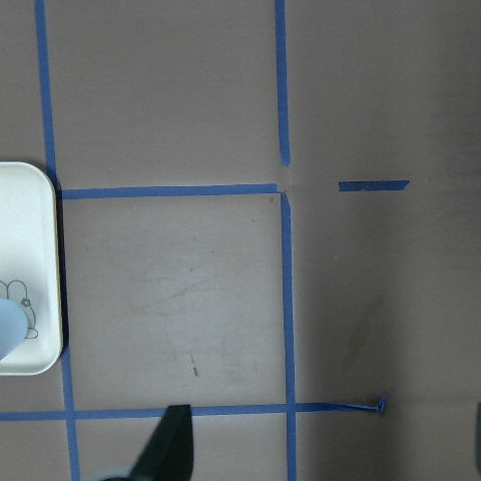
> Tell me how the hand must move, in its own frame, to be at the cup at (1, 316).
0.303 metres to the left, 0.044 metres down and 0.285 metres forward
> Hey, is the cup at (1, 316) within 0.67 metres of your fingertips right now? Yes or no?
yes
